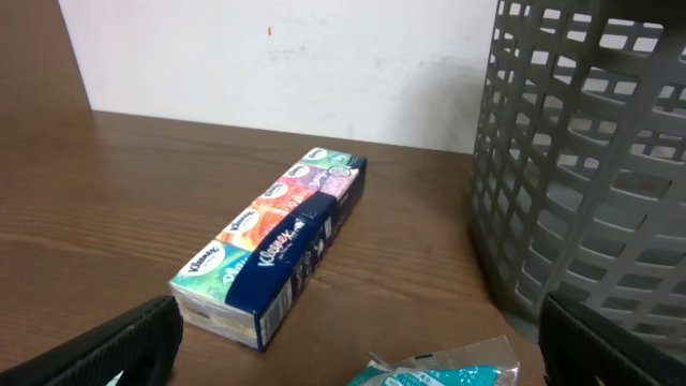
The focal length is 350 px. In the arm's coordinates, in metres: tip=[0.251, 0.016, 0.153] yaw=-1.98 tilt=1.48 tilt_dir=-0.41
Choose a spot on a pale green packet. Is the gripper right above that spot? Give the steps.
Pale green packet: at (477, 365)
Where the gripper would land: below the image
Offset right in the image ≈ 0.077 m
Offset up in the image ≈ 0.046 m
Image right, in the arm's axes = (cos(yaw), sin(yaw)) = (cos(-1.98), sin(-1.98)) = (-0.398, -0.917)
Image up, in the arm's axes = (-sin(yaw), cos(yaw)) = (0.917, -0.398)
Move = offset right × image right + offset up × image up = 0.077 × (-0.398, -0.917) + 0.046 × (0.917, -0.398) = (0.012, -0.089) m
Target = tip + move = (0.251, 0.016) + (0.012, -0.089) = (0.263, -0.073) m
Length of the move = √(0.012² + (-0.089)²) = 0.090 m
Lined up (within 0.02 m)? 0.090 ≥ 0.02, so no
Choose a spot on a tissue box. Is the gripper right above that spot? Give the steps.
Tissue box: at (239, 283)
Where the gripper would land: below the image
Offset right in the image ≈ -0.067 m
Offset up in the image ≈ 0.118 m
Image right, in the arm's axes = (cos(yaw), sin(yaw)) = (cos(-1.98), sin(-1.98)) = (-0.398, -0.917)
Image up, in the arm's axes = (-sin(yaw), cos(yaw)) = (0.917, -0.398)
Move = offset right × image right + offset up × image up = -0.067 × (-0.398, -0.917) + 0.118 × (0.917, -0.398) = (0.135, 0.014) m
Target = tip + move = (0.251, 0.016) + (0.135, 0.014) = (0.386, 0.030) m
Length of the move = √(0.135² + 0.014²) = 0.136 m
Lined up (within 0.02 m)? 0.136 ≥ 0.02, so no
